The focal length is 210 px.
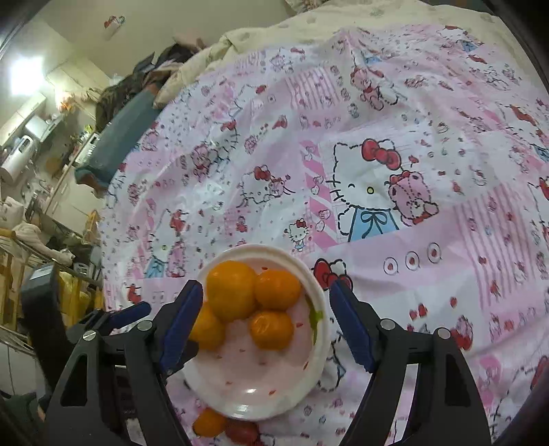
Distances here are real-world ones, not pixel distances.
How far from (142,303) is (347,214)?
25.1cm

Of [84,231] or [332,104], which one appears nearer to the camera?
[332,104]

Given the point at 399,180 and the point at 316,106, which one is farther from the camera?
the point at 316,106

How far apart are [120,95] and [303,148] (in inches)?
31.67

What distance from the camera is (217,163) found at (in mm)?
368

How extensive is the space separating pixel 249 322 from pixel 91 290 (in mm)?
2002

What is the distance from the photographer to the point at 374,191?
203mm

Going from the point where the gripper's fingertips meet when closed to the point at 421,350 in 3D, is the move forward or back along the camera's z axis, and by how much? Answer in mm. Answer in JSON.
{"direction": "back", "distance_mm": 74}

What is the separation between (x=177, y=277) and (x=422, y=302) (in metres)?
0.308

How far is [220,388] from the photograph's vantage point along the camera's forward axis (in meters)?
0.187

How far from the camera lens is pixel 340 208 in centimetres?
22.0

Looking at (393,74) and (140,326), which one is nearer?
(140,326)

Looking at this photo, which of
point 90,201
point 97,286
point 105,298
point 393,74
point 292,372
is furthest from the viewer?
point 90,201

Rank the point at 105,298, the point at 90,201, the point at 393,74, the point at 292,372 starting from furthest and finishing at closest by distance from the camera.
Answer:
the point at 90,201 > the point at 105,298 > the point at 393,74 > the point at 292,372

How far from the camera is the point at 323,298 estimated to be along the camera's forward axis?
0.564 ft

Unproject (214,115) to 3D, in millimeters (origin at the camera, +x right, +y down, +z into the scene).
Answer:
(-109, -241, 395)

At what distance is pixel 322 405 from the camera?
14.2cm

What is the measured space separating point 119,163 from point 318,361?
0.583 m

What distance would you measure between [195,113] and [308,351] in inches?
22.26

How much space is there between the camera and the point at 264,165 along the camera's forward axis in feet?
0.929

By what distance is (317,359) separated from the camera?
0.152m

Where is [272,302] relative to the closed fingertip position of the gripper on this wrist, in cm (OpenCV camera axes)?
(0.5, 3.2, 5.9)

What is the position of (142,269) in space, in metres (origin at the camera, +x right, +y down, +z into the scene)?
(-0.222, 0.074, 0.329)

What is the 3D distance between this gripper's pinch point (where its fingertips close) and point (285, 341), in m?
0.086

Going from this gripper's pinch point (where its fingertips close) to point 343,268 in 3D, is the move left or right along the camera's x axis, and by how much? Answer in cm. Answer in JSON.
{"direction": "right", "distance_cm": 7.3}

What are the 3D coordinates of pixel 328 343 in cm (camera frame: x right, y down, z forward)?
(5.1, 9.4, 15.0)

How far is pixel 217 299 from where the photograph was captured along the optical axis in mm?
204
